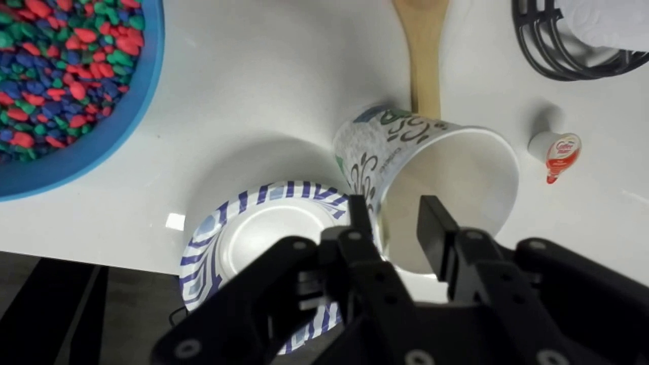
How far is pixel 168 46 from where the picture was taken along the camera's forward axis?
236 mm

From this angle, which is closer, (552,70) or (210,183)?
(210,183)

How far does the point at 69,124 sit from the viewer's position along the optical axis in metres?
0.192

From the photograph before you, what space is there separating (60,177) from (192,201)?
0.339 feet

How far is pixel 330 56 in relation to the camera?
10.61 inches

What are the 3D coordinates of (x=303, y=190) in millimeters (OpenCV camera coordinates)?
(-17, 4, 256)

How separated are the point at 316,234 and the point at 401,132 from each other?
13.5 cm

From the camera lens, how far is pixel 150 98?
18.0cm

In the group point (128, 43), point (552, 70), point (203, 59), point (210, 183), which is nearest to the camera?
point (128, 43)

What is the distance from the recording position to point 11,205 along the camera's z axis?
24.3 cm

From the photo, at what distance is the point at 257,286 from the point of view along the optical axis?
0.098 m

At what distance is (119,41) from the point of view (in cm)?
18.1

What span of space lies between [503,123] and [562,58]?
0.068 metres

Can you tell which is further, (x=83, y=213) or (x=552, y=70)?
(x=552, y=70)

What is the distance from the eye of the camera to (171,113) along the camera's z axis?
0.826 ft

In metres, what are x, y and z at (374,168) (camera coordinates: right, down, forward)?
(0.026, -0.009, 0.206)

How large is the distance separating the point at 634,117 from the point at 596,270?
0.365m

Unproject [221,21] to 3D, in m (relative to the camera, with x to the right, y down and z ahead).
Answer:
(-0.068, -0.105, 0.239)

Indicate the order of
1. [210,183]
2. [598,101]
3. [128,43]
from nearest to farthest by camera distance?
[128,43], [210,183], [598,101]

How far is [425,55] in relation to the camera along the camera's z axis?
0.284 metres

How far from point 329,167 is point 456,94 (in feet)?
0.400

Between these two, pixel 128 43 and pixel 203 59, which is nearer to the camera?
pixel 128 43

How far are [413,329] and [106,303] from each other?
148.9 centimetres
